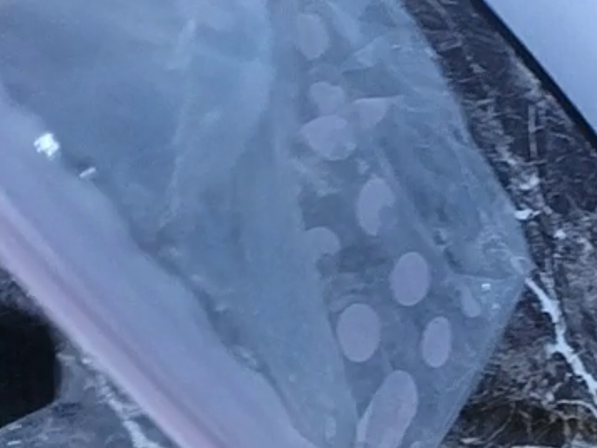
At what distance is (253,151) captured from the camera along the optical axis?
0.331m

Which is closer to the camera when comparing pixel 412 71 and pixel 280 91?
pixel 280 91

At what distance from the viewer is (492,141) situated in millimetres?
381

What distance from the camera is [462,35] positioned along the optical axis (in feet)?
1.295

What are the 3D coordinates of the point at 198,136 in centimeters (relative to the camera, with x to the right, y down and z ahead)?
(-5.8, -5.0, 32.3)

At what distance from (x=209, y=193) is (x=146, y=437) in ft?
0.451

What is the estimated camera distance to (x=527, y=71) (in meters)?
0.406

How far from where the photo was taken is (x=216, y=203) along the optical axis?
1.046 feet

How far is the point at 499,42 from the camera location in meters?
0.404

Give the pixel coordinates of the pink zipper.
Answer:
(79,301)

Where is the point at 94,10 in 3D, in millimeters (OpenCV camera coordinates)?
(-128, -129, 322)

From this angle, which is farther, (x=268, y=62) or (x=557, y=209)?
(x=557, y=209)

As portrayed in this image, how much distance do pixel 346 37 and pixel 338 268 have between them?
15.5cm

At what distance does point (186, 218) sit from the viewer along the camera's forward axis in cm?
31.2

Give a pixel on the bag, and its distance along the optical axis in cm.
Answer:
(330, 134), 34.9 cm

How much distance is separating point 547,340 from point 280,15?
282mm

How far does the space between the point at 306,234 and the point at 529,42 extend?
0.258 m

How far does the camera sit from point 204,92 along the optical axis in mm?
329

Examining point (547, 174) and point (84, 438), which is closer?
point (84, 438)
